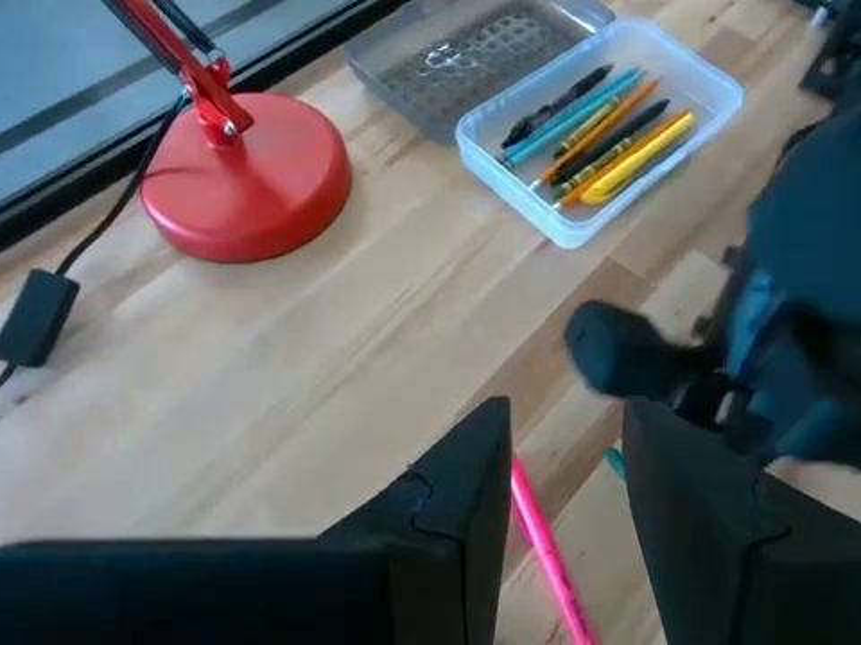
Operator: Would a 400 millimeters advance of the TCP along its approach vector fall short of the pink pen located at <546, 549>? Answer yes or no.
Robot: No.
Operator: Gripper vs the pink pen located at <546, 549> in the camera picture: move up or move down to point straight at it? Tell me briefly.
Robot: Looks like down.
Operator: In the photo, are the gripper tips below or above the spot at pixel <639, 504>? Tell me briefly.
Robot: The gripper tips appear above the spot at pixel <639, 504> in the photo.
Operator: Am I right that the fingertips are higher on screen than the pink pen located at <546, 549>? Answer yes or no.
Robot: Yes.
